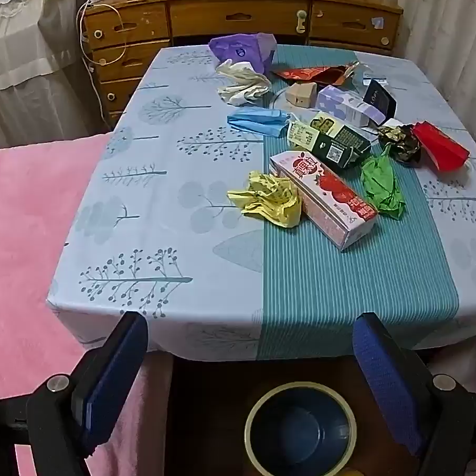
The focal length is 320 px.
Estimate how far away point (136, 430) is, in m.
0.412
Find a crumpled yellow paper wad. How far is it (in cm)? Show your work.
Position in the image: (267, 199)
Edges: (259, 218), (274, 175)
Span in pixels = √((274 - 259)² + (218 - 175)²) = 46 px
True span ≈ 5.3 cm
Distance from the camera = focal length × true span / span in pixels = 320 × 5.3 / 46 = 36.9 cm
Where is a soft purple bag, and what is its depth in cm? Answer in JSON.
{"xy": [244, 50], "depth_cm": 55.1}
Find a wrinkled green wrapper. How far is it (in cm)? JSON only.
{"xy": [383, 186], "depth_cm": 37.1}
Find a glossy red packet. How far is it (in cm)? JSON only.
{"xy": [443, 147], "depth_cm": 39.3}
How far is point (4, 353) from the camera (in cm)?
40.6
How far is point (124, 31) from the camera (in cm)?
101.7
